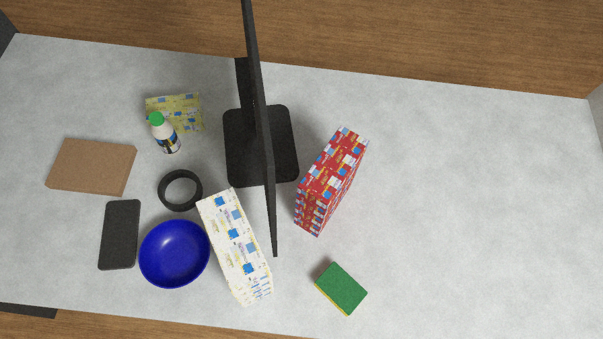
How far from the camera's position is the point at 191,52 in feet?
6.418

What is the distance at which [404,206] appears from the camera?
87.8cm

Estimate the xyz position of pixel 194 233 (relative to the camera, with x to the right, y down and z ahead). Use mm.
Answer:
(-230, 138, 807)

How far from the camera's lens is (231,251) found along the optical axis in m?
0.591

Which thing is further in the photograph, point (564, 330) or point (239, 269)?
point (564, 330)

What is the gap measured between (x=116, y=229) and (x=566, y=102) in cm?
119.7

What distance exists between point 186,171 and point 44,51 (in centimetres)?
56.7

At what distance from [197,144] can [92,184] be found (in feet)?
0.807

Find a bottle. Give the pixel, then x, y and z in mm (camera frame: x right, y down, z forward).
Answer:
(165, 134), at (-297, -76, 820)

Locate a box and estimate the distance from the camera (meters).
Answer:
(236,247), 0.595 meters

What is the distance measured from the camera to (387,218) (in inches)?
33.97

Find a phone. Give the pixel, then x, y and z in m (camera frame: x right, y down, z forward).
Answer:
(120, 235), at (-0.389, 0.141, 0.807)

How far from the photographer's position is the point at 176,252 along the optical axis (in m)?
0.801

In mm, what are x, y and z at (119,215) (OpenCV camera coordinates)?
(-399, 101, 826)

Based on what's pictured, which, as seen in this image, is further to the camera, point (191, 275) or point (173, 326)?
point (173, 326)

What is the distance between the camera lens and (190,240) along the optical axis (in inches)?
31.95

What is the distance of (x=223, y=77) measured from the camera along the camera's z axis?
1016 millimetres

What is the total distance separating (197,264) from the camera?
78.8 centimetres

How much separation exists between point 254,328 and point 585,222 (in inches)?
31.42
